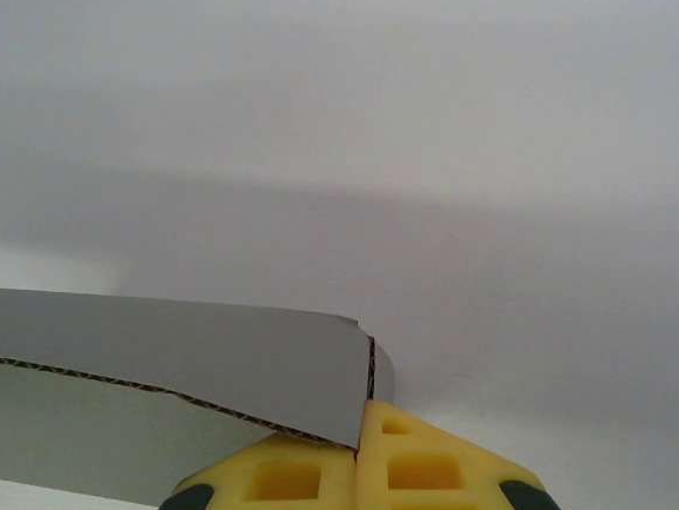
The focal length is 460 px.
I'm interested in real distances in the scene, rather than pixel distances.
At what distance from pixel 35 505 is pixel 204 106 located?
20.9cm

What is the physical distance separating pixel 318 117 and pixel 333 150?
0.075 feet

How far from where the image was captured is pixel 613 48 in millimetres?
236

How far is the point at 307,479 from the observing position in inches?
2.85

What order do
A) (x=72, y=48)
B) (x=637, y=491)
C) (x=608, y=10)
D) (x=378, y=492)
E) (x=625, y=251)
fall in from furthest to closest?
(x=72, y=48) → (x=608, y=10) → (x=625, y=251) → (x=637, y=491) → (x=378, y=492)

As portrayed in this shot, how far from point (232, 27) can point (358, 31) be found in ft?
0.252

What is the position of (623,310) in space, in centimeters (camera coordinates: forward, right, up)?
(19.3, 12.1, -2.4)

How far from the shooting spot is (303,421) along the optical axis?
7.6cm

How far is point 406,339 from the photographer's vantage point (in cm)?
20.1

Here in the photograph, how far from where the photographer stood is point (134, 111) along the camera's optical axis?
0.265 m

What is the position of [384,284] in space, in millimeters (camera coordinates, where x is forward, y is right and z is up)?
(211, 21, -14)

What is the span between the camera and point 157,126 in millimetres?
259

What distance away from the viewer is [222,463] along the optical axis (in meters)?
0.071

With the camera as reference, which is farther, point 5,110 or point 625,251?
point 5,110

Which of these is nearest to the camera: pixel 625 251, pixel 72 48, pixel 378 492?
pixel 378 492

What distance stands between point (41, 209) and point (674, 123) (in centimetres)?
32.8

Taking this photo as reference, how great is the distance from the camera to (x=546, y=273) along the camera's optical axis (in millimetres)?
202

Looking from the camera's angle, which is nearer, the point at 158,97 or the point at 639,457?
the point at 639,457

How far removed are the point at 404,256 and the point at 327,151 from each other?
7.0 centimetres

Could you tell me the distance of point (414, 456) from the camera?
71 mm

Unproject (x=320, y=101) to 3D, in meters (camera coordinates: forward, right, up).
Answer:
(0.250, -0.010, 0.083)

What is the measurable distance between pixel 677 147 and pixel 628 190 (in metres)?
0.033
